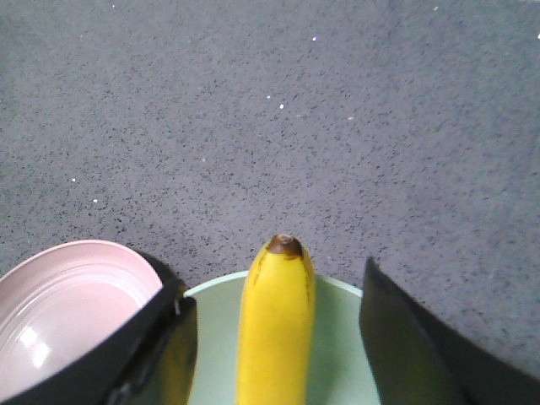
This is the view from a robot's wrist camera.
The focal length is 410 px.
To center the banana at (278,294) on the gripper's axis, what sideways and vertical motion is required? 0.002 meters right, 0.040 meters down
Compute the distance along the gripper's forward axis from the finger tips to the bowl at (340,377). roughly 0.107 meters
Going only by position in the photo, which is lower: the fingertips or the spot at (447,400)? the spot at (447,400)
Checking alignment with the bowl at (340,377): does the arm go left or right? right
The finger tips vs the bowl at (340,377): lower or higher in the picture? higher
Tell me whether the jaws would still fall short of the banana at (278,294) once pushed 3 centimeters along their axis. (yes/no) yes
